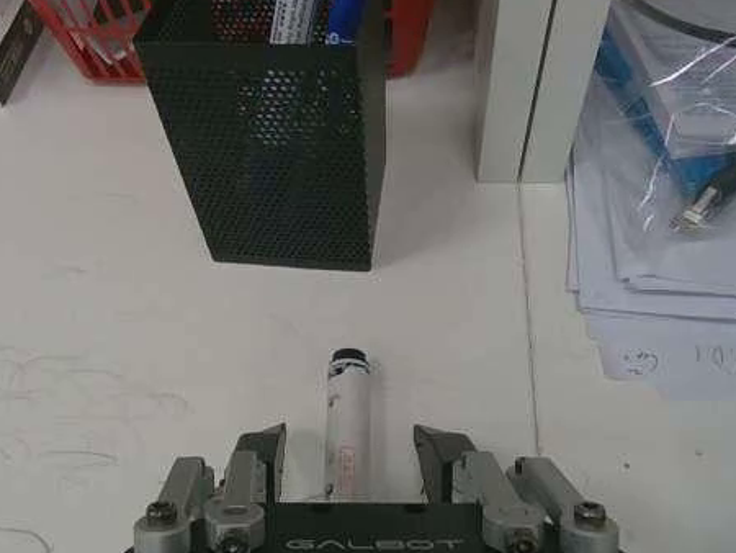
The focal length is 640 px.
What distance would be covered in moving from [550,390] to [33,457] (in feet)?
0.619

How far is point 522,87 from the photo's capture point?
25.5 centimetres

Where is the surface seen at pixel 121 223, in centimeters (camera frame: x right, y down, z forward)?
(-11.2, -2.4, 28.5)

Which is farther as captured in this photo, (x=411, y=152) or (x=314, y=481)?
(x=411, y=152)

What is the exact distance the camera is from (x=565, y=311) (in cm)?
25.1

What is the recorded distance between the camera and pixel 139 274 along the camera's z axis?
0.879 ft

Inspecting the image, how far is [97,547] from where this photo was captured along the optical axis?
203mm

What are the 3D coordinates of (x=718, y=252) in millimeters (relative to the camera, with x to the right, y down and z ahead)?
(134, -9, 255)

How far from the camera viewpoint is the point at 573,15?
9.18 inches

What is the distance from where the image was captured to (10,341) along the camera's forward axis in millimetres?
251

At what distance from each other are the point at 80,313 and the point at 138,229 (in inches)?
1.84

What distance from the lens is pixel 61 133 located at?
323 mm

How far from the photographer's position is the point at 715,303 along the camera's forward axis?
0.808ft

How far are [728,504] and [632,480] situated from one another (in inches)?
1.14

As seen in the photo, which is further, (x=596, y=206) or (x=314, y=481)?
(x=596, y=206)

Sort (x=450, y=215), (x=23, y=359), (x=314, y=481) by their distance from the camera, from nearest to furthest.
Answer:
(x=314, y=481), (x=23, y=359), (x=450, y=215)

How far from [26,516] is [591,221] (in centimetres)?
24.2

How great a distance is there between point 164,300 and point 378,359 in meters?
0.092

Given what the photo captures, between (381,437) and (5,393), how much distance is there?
147 mm

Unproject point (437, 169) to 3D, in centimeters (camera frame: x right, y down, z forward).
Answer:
(3.1, -4.9, 29.7)

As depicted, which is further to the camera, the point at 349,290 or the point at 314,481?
the point at 349,290

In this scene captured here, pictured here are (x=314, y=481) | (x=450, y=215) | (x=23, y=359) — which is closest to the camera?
(x=314, y=481)

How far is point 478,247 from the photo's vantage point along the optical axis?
270mm
